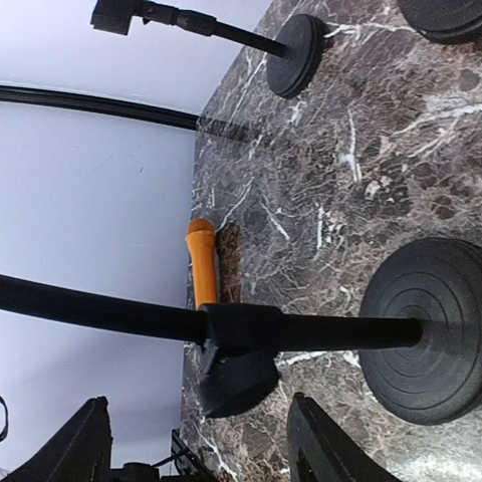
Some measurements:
Nudge the locking collar at pixel (x=238, y=326) a little leftward in the picture: are the pole at pixel (x=87, y=309) and the locking collar at pixel (x=238, y=326) then closer together or further apart?
Options: closer together | further apart
closer together
If you average the pixel positions of the locking collar at pixel (x=238, y=326) and the pole at pixel (x=87, y=309), is the result to the left or right of the locking collar at pixel (x=238, y=326)?
Options: left | right
left
